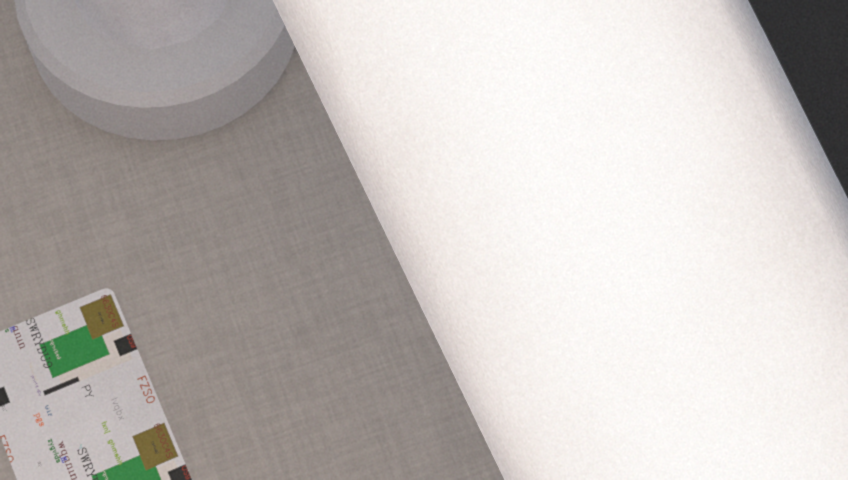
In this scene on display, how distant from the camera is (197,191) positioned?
0.68 m

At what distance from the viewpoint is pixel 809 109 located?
1.46 meters

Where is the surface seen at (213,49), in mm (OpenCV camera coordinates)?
(-74, -67, 659)

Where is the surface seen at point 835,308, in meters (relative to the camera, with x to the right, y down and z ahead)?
(0.052, 0.009, 0.235)

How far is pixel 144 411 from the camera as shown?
0.65 metres

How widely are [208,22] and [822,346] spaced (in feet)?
1.49

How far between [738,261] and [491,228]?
1.22 inches

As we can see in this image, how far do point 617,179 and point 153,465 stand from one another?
0.43 meters

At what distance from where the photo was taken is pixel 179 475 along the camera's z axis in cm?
63.7

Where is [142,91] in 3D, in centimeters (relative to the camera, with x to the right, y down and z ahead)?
(-9.8, -5.2, 65.3)

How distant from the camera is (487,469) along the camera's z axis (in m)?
0.64

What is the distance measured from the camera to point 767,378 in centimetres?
23.0

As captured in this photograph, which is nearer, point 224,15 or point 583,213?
point 583,213

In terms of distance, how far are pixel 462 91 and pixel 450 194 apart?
0.044 feet

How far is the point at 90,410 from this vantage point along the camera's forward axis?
0.65m

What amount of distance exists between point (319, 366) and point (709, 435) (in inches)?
16.93

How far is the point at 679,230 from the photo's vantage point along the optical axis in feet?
0.76

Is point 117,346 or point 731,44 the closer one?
point 731,44

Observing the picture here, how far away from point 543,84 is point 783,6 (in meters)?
1.30

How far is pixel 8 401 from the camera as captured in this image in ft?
2.12

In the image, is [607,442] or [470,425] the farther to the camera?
[470,425]
